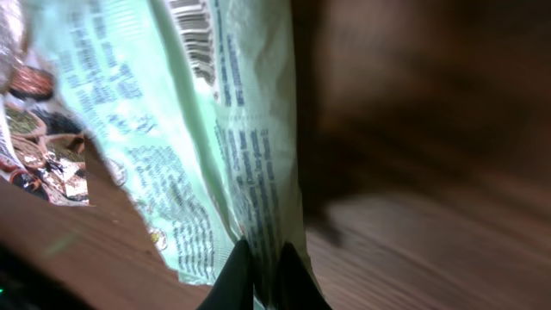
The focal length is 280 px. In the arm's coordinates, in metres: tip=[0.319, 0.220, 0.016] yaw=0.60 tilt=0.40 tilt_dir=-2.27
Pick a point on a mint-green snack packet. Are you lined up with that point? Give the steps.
Mint-green snack packet: pixel (175, 67)
Going straight down, the gripper lands at: (272, 256)
Gap right in the image ~ -0.037 m
Gap up in the image ~ 0.057 m
Image right, in the arm's axes = (cos(yaw), sin(yaw)) = (cos(0.60), sin(0.60)) = (0.825, 0.565)
Image up, in the arm's axes = (-sin(yaw), cos(yaw)) = (-0.565, 0.825)
Move = gap right * image right + gap up * image up = -0.037 * (0.825, 0.565) + 0.057 * (-0.565, 0.825) = (-0.063, 0.026) m
Target = tip + move = (0.319, 0.220) + (-0.063, 0.026) = (0.256, 0.246) m
Length of the move = sqrt((-0.063)**2 + 0.026**2) = 0.068 m
Lined up (within 0.02 m)? 0.068 >= 0.02, so no
